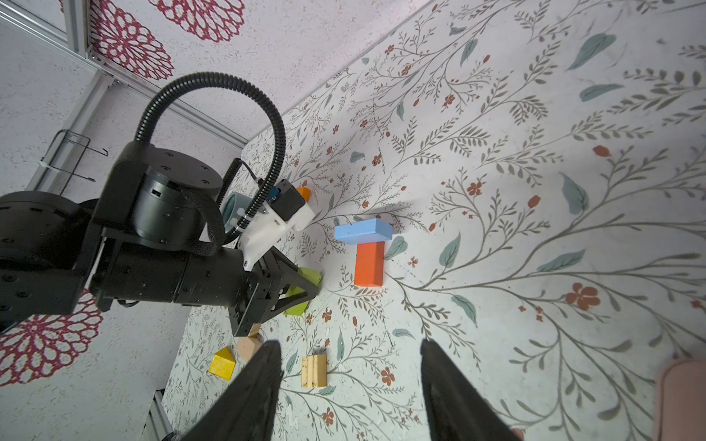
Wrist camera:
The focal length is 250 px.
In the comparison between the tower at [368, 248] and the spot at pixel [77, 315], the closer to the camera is the tower at [368, 248].
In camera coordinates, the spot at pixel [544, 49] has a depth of 0.225 metres.
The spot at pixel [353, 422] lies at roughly 0.239 metres from the camera.
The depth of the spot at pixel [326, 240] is 0.359 metres.
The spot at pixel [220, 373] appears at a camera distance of 0.424 metres.
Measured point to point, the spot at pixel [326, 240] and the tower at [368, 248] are 0.099 metres apart.
